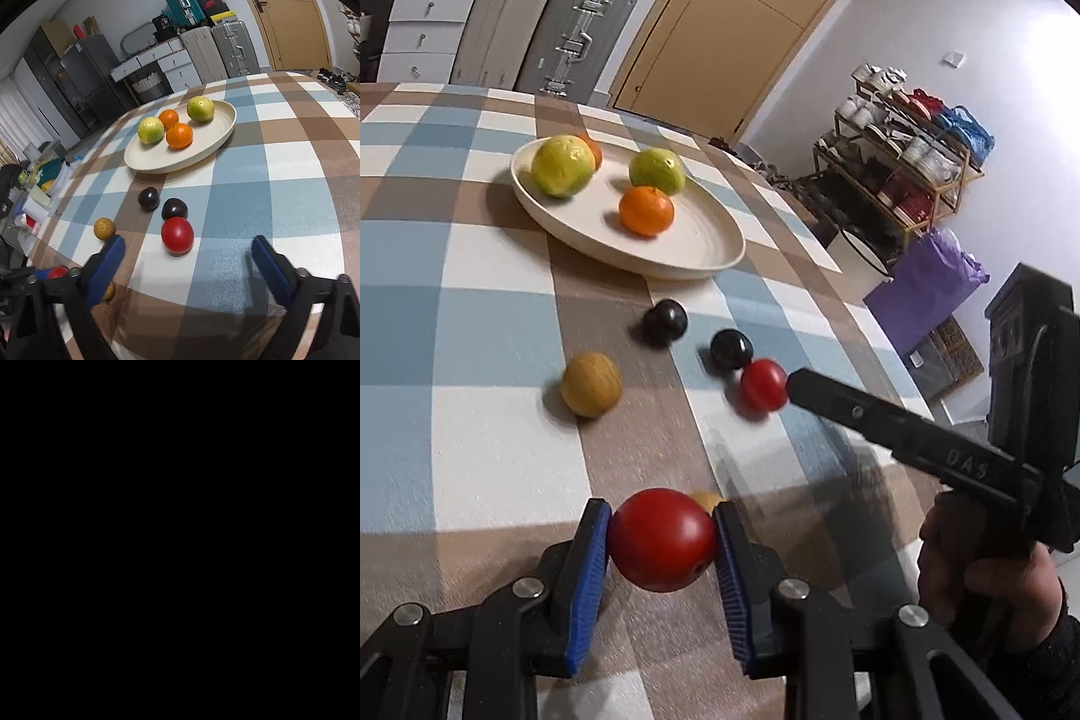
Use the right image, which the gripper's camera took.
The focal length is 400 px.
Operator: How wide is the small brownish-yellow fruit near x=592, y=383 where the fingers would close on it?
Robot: 1.1in.
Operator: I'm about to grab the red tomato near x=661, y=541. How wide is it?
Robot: 1.1in.
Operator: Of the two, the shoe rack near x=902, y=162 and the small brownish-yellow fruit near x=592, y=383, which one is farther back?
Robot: The shoe rack.
